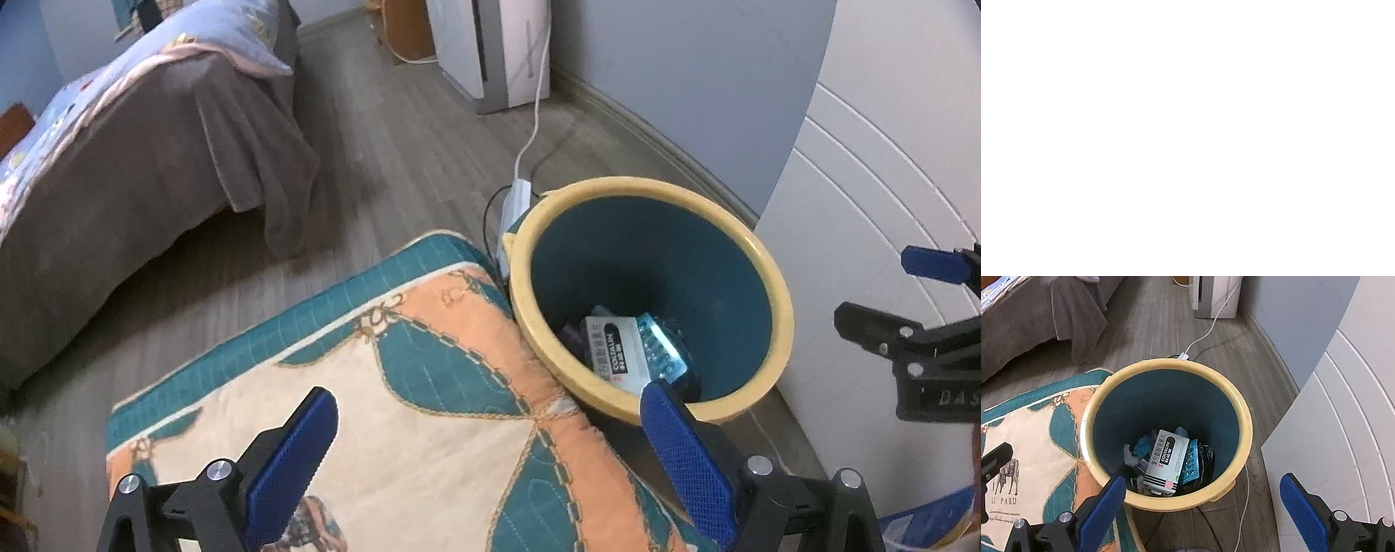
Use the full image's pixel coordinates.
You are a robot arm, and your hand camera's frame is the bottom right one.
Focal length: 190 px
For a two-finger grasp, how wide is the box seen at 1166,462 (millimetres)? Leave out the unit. 71
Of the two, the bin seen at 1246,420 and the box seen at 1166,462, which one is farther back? box
